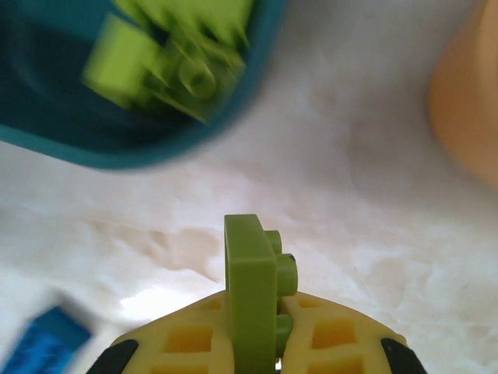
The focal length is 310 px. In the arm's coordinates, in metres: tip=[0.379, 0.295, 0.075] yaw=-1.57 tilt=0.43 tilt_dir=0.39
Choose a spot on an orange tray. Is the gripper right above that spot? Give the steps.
Orange tray: pixel (467, 109)
Spot straight below the gripper: (272, 250)
Error right in the picture ≈ 0.068 m
Error up in the picture ≈ 0.061 m
Picture right, in the arm's axes = (cos(yaw), sin(yaw)) = (cos(-1.57), sin(-1.57)) = (0.001, -1.000)
Picture up, in the arm's axes = (-sin(yaw), cos(yaw)) = (1.000, 0.001)
Move = error right × picture right + error up × picture up = 0.068 × (0.001, -1.000) + 0.061 × (1.000, 0.001) = (0.061, -0.068) m
New position = tip + move = (0.379, 0.295) + (0.061, -0.068) = (0.440, 0.227) m
Length of the move = √(0.061² + (-0.068)²) = 0.091 m
Lined up (within 0.02 m)? 0.091 ≥ 0.02, so no
